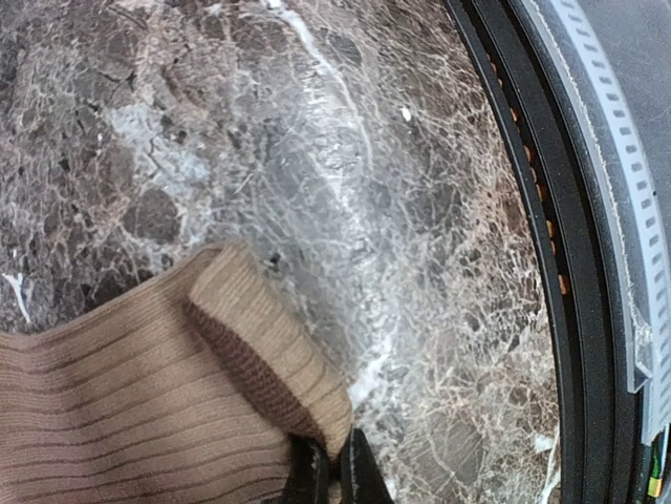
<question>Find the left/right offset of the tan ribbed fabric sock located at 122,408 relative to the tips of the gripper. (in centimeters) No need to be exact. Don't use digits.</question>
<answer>Six centimetres to the left.</answer>
